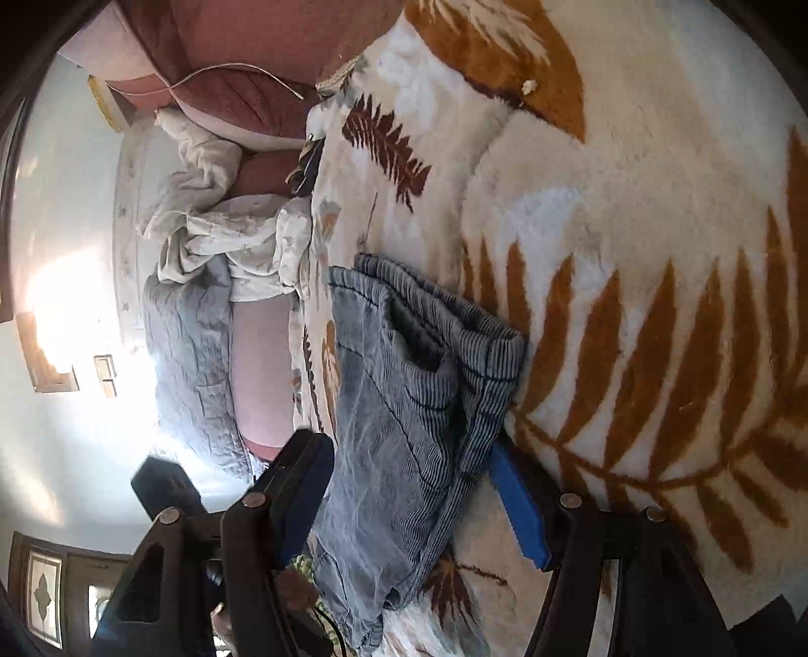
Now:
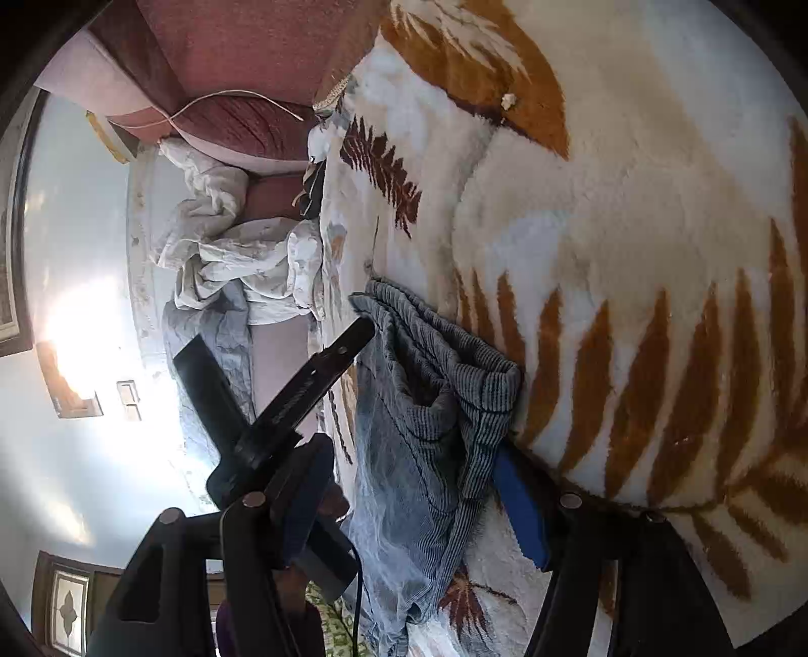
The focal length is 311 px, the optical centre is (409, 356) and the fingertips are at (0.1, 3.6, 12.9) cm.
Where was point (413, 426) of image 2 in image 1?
[419, 394]
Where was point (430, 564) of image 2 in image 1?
[415, 545]
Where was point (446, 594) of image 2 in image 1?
[428, 578]
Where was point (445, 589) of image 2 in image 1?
[429, 572]
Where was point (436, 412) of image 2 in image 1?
[445, 376]
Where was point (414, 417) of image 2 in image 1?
[422, 383]
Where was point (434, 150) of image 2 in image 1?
[445, 127]
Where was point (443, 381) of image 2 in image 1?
[444, 350]
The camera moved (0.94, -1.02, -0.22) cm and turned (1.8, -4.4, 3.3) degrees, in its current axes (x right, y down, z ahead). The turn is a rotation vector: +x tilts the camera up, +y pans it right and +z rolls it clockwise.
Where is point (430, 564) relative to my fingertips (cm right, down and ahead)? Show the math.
In image 1: (415, 545)
Lens distortion: too large to triangulate
Estimated depth ~ 15.6 cm
Right of the camera ~ 1.2 cm
Down from the camera ~ 12.5 cm
From the fingertips = (right, down, depth) - fingertips = (1.2, 12.5, 15.6) - (0.1, 3.6, 12.9) = (1.1, 8.9, 2.7) cm
Between the fingers? no
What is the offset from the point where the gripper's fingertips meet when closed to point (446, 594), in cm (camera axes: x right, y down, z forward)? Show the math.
In image 1: (428, 578)
Lens distortion: too large to triangulate
Estimated depth ~ 17.2 cm
Right of the camera ~ 2.6 cm
Down from the camera ~ 16.9 cm
From the fingertips = (right, down, depth) - fingertips = (2.6, 16.9, 17.2) - (0.1, 3.6, 12.9) = (2.5, 13.3, 4.3) cm
Between the fingers? no
